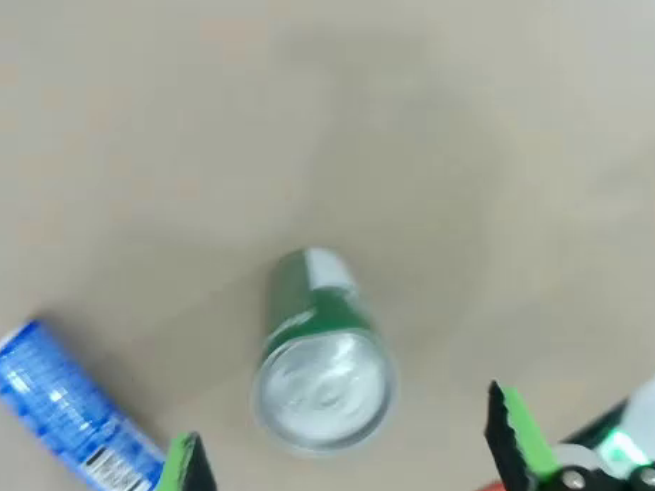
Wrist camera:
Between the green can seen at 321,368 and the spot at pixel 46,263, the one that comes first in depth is the green can seen at 321,368.
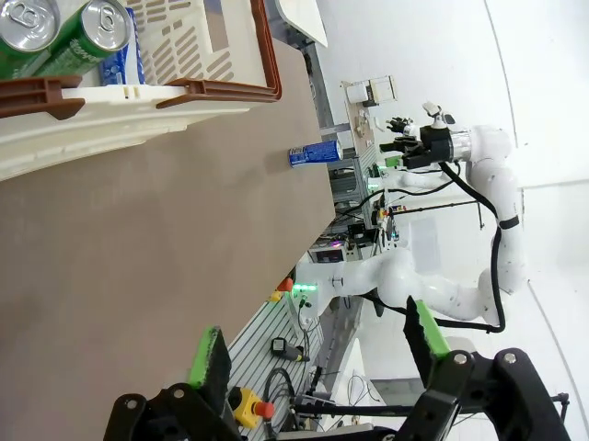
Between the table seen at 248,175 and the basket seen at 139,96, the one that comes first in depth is the basket.
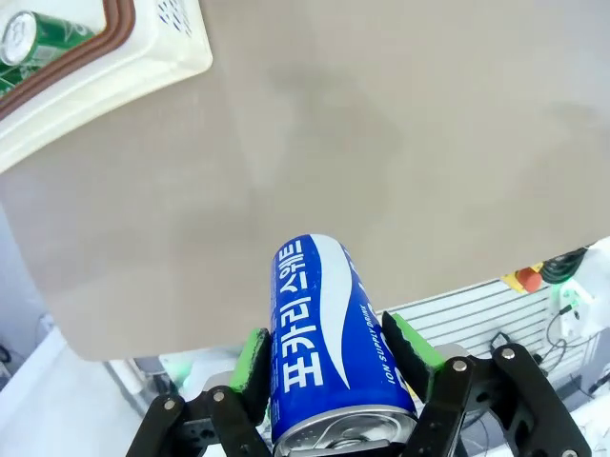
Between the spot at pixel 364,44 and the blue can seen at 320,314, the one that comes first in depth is the blue can seen at 320,314.
